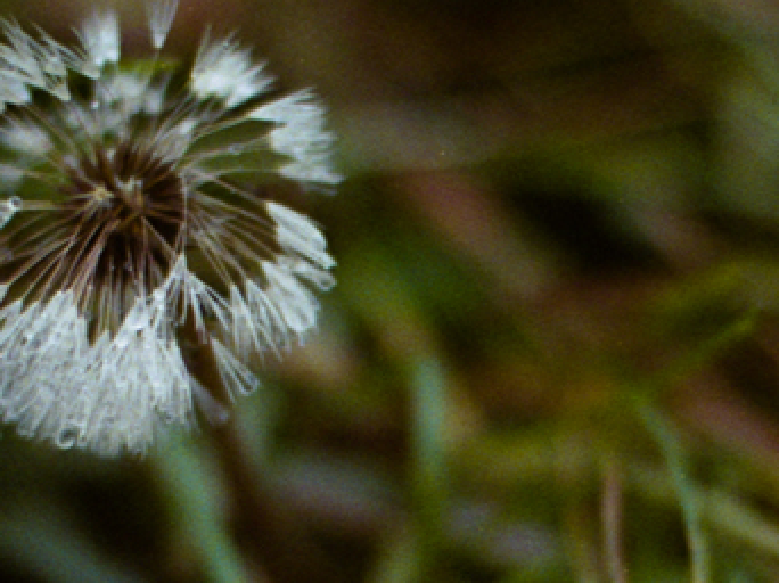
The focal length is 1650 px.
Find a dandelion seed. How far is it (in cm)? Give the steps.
Location: (115, 231)
Endpoints: (48, 440), (176, 3)
Span in the image = sqrt((176 - 48)^2 + (440 - 3)^2) = 455 px
True span ≈ 3.9 cm
Depth = focal length * true span / span in the image = 1650 * 3.9 / 455 = 14.1 cm
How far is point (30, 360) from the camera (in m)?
0.133
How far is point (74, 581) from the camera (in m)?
0.194
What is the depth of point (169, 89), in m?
0.147
